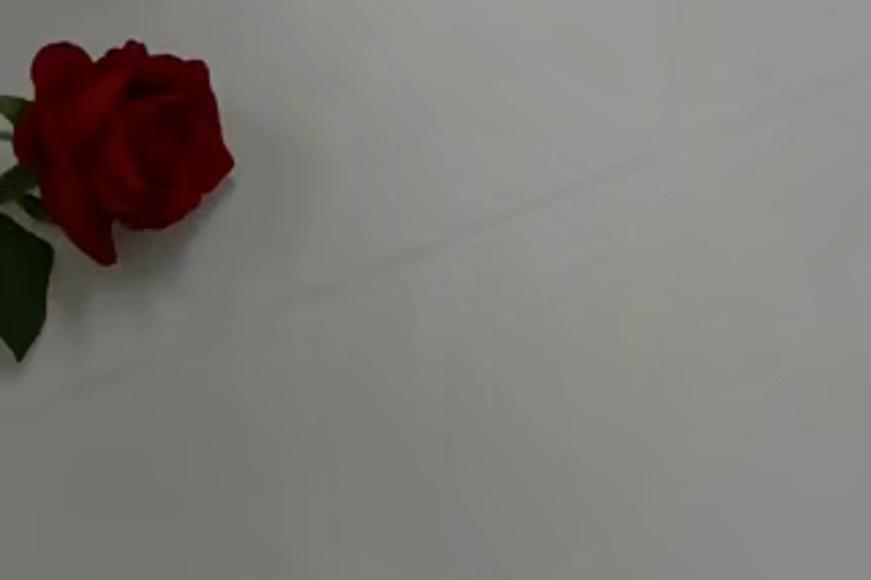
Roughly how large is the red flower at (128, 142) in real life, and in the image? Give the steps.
Actual span ≈ 8.2 cm
Edge pixels: (68, 45), (178, 221)
Span in the image = √((178 − 68)² + (221 − 45)²) = 208 px
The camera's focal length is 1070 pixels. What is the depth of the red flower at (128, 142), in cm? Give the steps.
Distance = focal length × actual span ÷ span in the image = 1070 × 8.2 ÷ 208 = 42.2 cm
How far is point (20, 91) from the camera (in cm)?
50.2
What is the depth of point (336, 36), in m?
0.48
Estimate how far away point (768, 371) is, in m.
0.36
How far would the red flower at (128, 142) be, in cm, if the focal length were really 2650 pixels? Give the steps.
Distance = focal length × actual span ÷ span in the image = 2650 × 8.2 ÷ 208 = 104.5 cm
